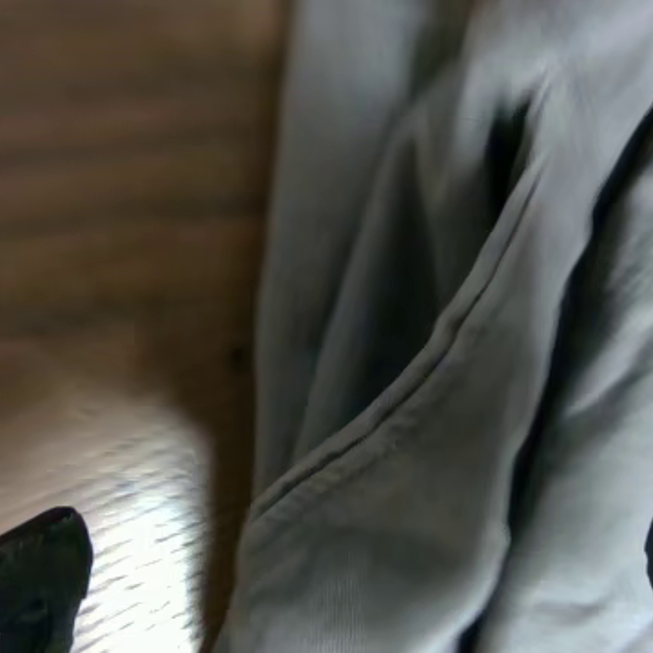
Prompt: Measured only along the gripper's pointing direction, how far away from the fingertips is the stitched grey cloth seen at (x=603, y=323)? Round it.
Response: 4 inches

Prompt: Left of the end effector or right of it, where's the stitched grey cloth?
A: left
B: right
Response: B

